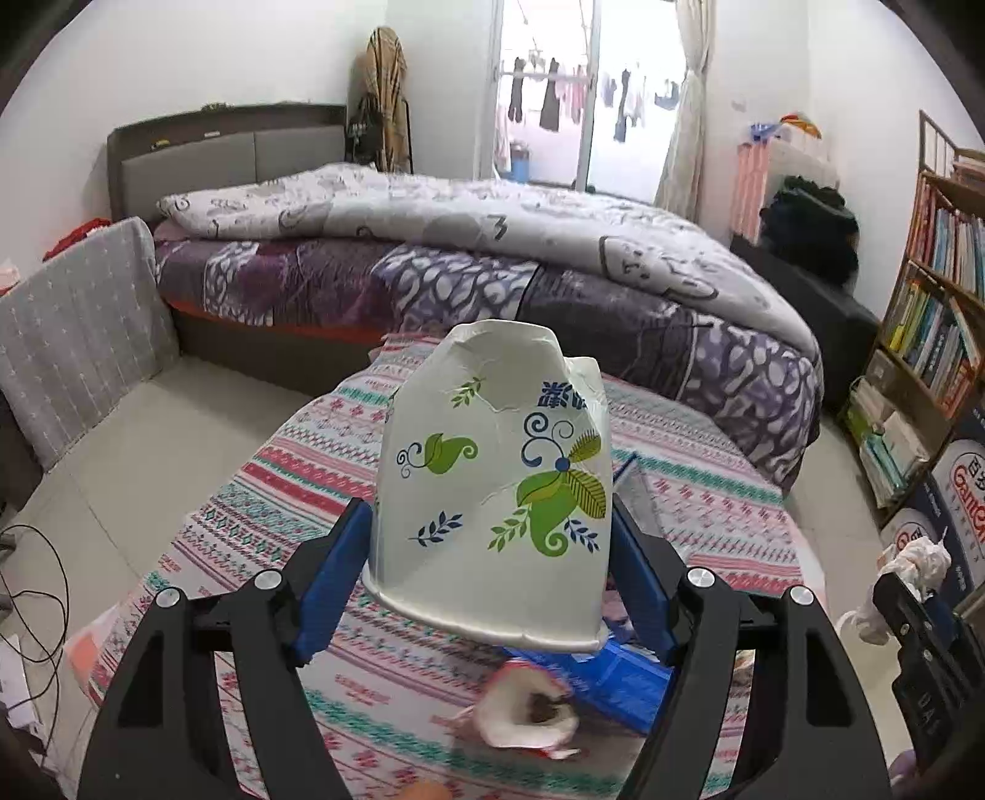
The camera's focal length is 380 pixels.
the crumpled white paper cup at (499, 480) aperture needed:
66 millimetres
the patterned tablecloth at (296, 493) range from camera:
325 millimetres
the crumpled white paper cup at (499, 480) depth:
98 millimetres
